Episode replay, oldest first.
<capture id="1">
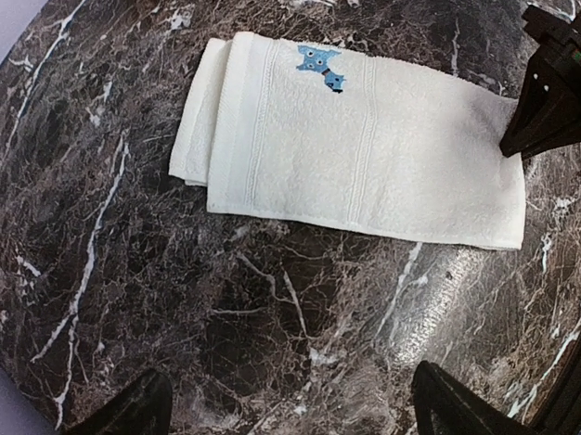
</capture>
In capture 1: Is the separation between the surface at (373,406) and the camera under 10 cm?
No.
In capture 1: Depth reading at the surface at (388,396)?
It's 19.4 cm away.
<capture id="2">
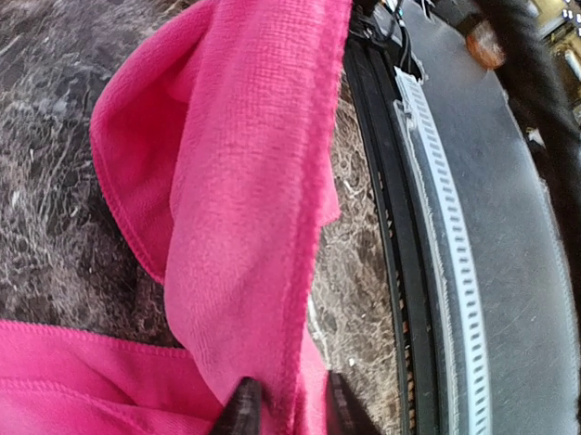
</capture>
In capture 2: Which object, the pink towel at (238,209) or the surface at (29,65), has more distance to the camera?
The surface at (29,65), it's more distant.
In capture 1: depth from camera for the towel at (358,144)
That's 20.1 cm.
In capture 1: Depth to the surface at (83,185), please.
Looks like 22.7 cm.
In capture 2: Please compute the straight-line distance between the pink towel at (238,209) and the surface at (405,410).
~21.3 cm
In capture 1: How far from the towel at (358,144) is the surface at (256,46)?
My estimate is 10.0 cm.
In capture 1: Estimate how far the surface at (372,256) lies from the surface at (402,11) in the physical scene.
Around 21.6 cm.
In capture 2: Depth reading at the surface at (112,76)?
The surface at (112,76) sits about 18.8 cm away.
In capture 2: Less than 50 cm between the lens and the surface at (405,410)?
Yes.
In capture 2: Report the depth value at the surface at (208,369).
Maybe 10.1 cm.
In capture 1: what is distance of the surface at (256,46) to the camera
Maybe 20.2 cm.
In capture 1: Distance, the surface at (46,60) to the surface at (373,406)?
About 45.3 cm apart.
